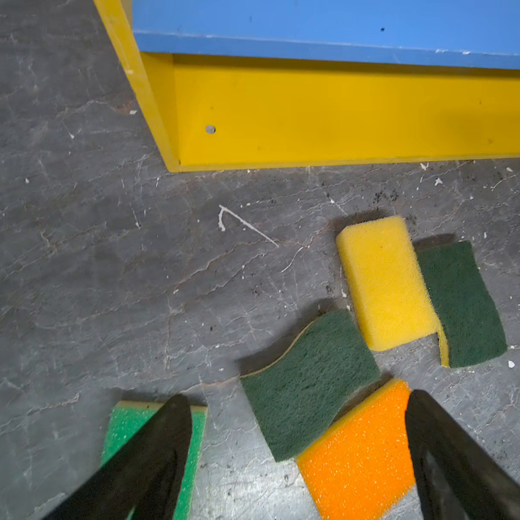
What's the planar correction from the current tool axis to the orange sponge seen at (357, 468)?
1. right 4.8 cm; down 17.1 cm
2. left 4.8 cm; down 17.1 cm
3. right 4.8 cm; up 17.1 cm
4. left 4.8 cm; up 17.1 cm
1
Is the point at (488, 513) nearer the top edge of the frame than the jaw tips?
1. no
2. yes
1
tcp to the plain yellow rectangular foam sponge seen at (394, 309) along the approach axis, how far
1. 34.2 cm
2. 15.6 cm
2
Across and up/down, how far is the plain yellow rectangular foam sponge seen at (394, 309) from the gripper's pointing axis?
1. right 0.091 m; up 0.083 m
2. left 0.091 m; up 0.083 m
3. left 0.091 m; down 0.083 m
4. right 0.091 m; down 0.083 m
4
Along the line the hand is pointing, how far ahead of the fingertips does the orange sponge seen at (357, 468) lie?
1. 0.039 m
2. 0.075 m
2
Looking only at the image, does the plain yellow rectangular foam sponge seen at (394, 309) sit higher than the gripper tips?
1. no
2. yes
2
